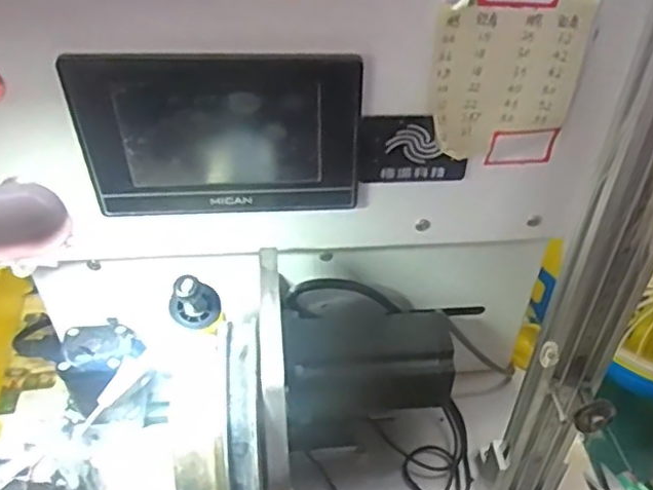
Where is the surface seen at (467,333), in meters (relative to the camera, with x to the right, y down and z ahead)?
(0.113, 0.071, 0.496)

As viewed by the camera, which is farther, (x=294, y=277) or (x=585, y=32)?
(x=294, y=277)

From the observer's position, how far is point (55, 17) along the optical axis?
300 mm

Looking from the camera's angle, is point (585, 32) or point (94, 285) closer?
point (585, 32)

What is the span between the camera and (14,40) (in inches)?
11.93

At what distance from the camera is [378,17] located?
31.0cm

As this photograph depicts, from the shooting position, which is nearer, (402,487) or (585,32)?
(585,32)

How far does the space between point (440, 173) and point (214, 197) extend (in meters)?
0.12

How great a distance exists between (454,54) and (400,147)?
5.4 centimetres

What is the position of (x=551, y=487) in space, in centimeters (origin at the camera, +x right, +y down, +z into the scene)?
(16.4, 17.5, 43.3)

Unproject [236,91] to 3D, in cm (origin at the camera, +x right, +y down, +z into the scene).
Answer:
(-4.1, -7.0, 32.3)

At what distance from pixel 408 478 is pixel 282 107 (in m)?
0.28

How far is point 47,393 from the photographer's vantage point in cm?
54.4

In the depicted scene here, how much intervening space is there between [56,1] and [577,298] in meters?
0.27

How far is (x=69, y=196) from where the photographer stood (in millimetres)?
352

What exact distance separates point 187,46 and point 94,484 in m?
0.27

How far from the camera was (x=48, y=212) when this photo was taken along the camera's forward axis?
0.21m

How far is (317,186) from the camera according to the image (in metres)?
0.36

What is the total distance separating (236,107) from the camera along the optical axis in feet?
1.07

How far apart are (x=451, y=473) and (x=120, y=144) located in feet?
1.02

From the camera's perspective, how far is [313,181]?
0.36 m
